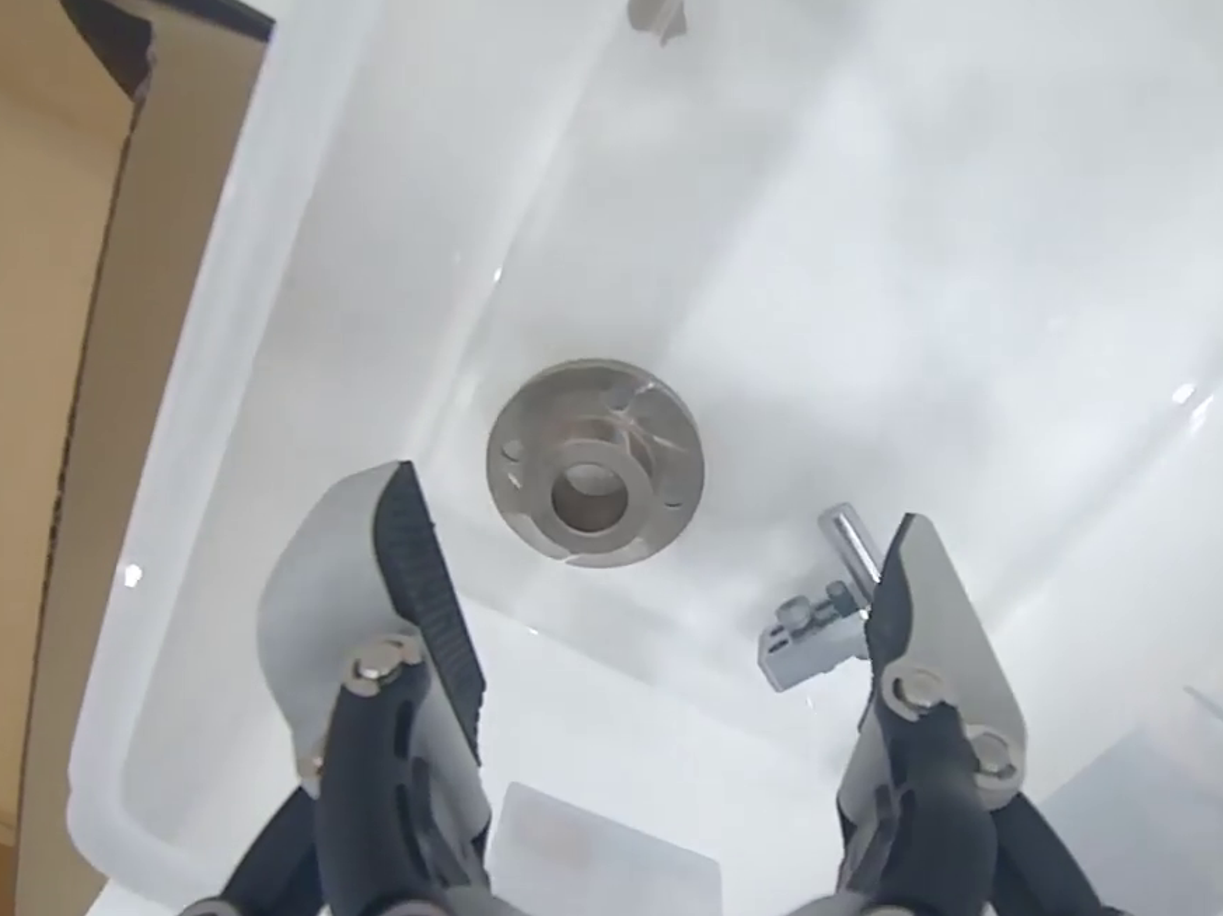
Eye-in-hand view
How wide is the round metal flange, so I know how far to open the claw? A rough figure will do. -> 5cm
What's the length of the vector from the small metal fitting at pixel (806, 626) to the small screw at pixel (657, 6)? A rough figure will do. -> 15cm
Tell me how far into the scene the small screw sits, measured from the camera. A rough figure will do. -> 13cm
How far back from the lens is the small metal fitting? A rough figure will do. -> 19cm
